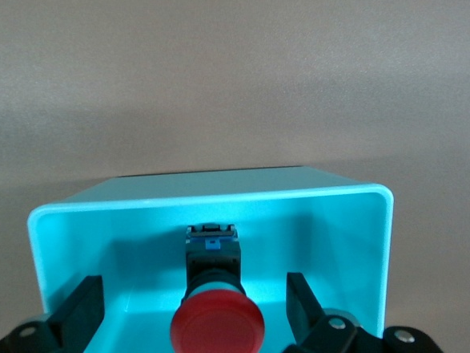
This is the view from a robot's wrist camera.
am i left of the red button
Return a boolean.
True
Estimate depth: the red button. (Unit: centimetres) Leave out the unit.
12.0
